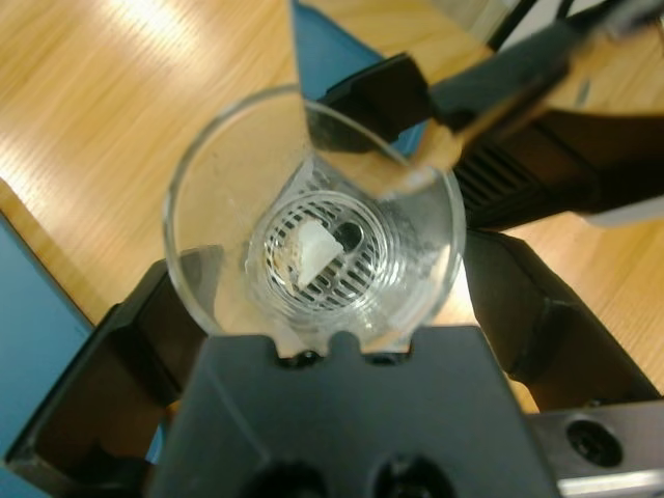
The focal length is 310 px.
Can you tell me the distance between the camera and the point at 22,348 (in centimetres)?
16.7

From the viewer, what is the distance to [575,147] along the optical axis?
6.1 cm

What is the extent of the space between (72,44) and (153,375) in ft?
0.75

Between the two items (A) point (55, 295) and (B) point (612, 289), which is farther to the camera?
(B) point (612, 289)

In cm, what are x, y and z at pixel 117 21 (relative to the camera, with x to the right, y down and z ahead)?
(-13.7, -15.4, 18.6)

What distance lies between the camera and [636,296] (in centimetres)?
19.0

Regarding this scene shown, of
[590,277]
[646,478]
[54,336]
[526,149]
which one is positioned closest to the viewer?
[646,478]

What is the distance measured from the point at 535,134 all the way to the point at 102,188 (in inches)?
8.39

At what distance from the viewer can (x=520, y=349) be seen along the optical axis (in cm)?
8.2

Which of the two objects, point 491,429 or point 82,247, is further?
point 82,247

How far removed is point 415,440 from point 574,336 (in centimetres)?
5.3

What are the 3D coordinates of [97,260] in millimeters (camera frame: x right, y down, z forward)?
(-138, -5, 176)

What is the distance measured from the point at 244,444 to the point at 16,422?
0.710 ft

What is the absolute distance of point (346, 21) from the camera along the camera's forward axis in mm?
194

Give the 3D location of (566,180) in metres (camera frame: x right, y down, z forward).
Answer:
(0.051, -0.020, 0.068)

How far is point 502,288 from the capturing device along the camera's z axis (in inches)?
3.57

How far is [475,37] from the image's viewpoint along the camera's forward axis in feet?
0.64

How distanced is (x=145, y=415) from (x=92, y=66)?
0.710 ft

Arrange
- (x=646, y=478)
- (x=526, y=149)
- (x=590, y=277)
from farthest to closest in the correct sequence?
1. (x=590, y=277)
2. (x=526, y=149)
3. (x=646, y=478)

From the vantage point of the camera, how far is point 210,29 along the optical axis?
18.8cm

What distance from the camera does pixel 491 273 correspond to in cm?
9.7

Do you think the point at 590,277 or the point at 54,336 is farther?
the point at 590,277

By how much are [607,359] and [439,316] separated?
12.2 centimetres
